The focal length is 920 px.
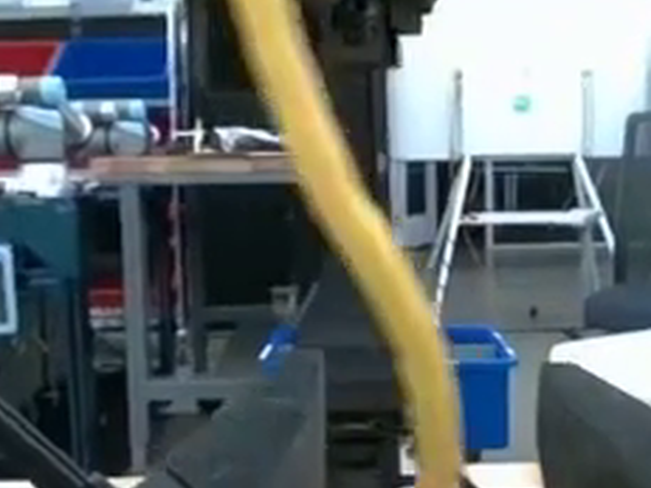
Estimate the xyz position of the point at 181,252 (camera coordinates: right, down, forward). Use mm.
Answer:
(-488, 29, 3149)

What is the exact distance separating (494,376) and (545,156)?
117.36 inches

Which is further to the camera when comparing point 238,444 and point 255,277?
point 255,277

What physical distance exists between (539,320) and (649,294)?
63.47 inches

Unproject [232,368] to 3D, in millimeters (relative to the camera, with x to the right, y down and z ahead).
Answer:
(-287, 387, 2871)

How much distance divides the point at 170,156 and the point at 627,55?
306.4cm

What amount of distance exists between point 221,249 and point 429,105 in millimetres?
1787

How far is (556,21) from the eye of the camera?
4.667 m

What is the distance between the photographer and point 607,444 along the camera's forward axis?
0.269ft

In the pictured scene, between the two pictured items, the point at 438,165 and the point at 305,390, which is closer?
the point at 305,390

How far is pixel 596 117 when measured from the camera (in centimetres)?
469.7

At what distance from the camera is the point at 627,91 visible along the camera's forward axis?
4.697 m

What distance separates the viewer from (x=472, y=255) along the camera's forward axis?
4984 millimetres

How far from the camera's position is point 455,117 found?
4696 mm

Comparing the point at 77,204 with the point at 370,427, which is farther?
the point at 77,204

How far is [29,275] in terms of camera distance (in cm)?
234.4

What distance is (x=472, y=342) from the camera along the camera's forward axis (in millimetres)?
2128
